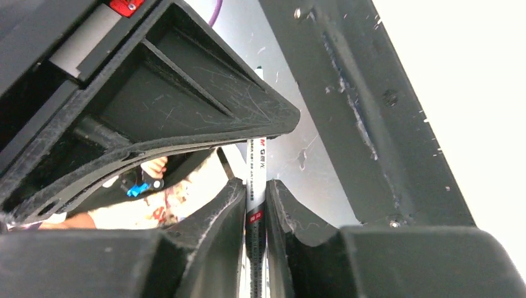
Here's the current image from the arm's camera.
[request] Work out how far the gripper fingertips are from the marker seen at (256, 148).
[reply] 1.1 inches
